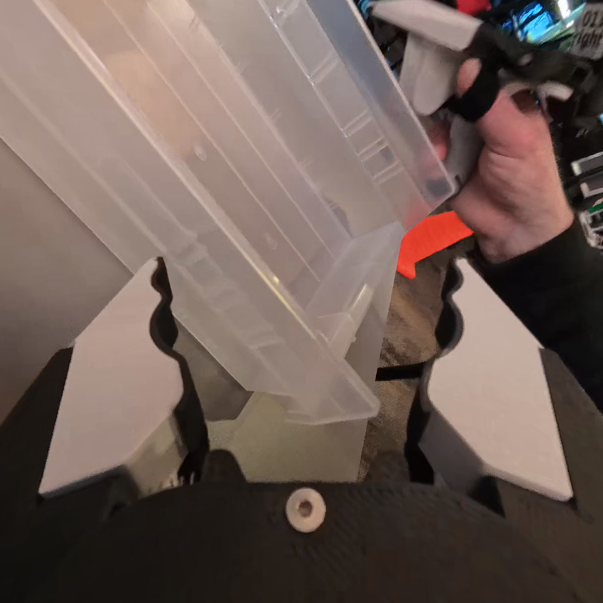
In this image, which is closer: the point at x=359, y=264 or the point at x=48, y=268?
The point at x=48, y=268
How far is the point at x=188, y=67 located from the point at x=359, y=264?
19.2 centimetres
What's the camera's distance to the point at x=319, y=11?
21.3 centimetres
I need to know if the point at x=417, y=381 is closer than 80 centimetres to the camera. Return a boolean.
False
